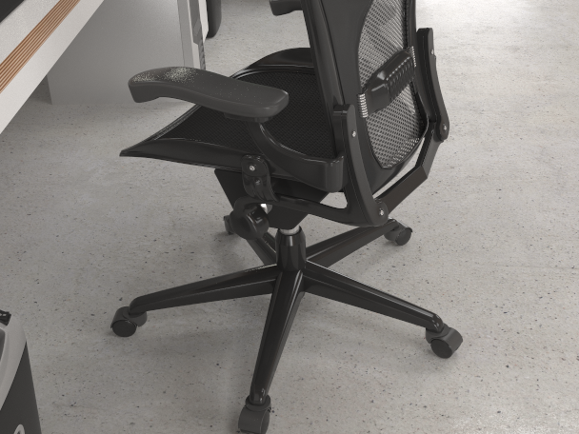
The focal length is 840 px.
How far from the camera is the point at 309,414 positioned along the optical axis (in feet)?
5.69

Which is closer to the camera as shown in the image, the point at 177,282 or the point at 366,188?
the point at 366,188

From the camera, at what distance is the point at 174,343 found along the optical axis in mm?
1950

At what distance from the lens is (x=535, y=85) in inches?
123

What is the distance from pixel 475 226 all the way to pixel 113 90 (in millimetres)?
1488

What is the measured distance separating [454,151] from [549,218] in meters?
0.47

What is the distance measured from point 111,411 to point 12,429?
49cm

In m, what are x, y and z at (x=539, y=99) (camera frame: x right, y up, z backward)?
(0.91, 0.43, -3.00)

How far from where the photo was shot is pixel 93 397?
1819mm

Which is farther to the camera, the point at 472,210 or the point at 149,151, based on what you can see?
the point at 472,210

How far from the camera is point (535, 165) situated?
2.57 metres

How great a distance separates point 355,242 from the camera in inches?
81.8

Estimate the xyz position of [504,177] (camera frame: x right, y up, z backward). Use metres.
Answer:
(0.65, 0.12, -2.52)

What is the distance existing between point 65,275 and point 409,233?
0.88 metres

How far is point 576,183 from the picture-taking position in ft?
8.09

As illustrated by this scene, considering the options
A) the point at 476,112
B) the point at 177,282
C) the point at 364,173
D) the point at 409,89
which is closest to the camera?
the point at 364,173

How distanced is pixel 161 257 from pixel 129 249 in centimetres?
10

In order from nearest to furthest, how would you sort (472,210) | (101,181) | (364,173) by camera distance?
(364,173) < (472,210) < (101,181)

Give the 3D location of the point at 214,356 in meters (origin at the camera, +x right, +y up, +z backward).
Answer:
(-0.16, -0.30, -1.90)

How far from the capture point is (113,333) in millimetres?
1993

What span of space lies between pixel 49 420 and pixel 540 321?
1.08 m

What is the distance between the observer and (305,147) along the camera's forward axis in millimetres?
1709

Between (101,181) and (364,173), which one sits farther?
(101,181)
